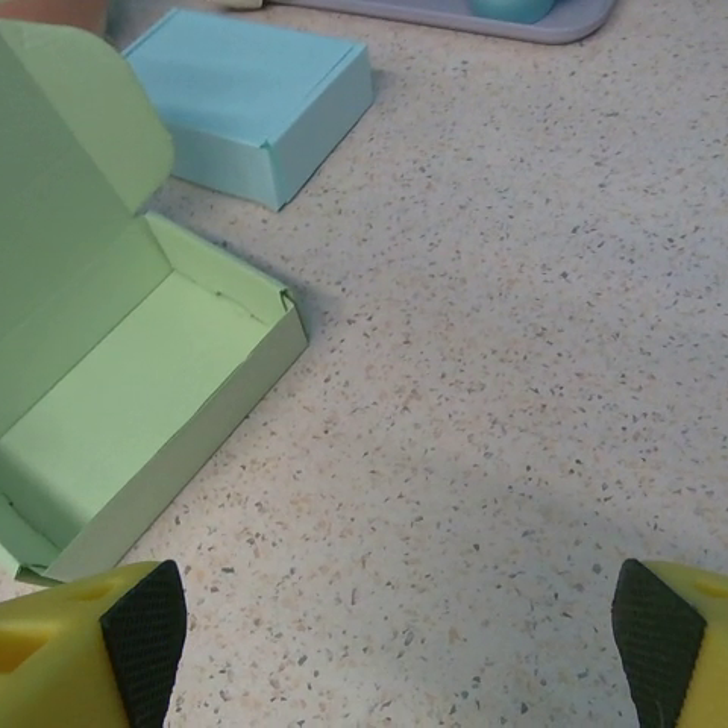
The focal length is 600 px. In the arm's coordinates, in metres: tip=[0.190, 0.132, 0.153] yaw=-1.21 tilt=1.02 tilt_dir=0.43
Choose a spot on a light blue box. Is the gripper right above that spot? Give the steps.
Light blue box: at (258, 99)
Going straight down, the gripper lands at: (444, 672)
Offset right in the image ≈ -0.088 m
Offset up in the image ≈ 0.290 m
Image right, in the arm's axes = (cos(yaw), sin(yaw)) = (cos(-1.21), sin(-1.21)) = (0.353, -0.936)
Image up, in the arm's axes = (-sin(yaw), cos(yaw)) = (0.936, 0.353)
Move = offset right * image right + offset up * image up = -0.088 * (0.353, -0.936) + 0.290 * (0.936, 0.353) = (0.240, 0.185) m
Goal = tip + move = (0.190, 0.132) + (0.240, 0.185) = (0.430, 0.317) m
Distance to move = sqrt(0.240^2 + 0.185^2) = 0.303 m
Lined up (within 0.02 m)? 0.303 >= 0.02, so no
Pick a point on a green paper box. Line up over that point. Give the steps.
Green paper box: at (90, 349)
Going straight down, the gripper lands at: (444, 672)
Offset right in the image ≈ -0.179 m
Offset up in the image ≈ 0.154 m
Image right, in the arm's axes = (cos(yaw), sin(yaw)) = (cos(-1.21), sin(-1.21)) = (0.353, -0.936)
Image up, in the arm's axes = (-sin(yaw), cos(yaw)) = (0.936, 0.353)
Move = offset right * image right + offset up * image up = -0.179 * (0.353, -0.936) + 0.154 * (0.936, 0.353) = (0.081, 0.222) m
Goal = tip + move = (0.190, 0.132) + (0.081, 0.222) = (0.271, 0.354) m
Distance to move = sqrt(0.081^2 + 0.222^2) = 0.236 m
Lined up already (within 0.02 m)? 0.236 >= 0.02, so no
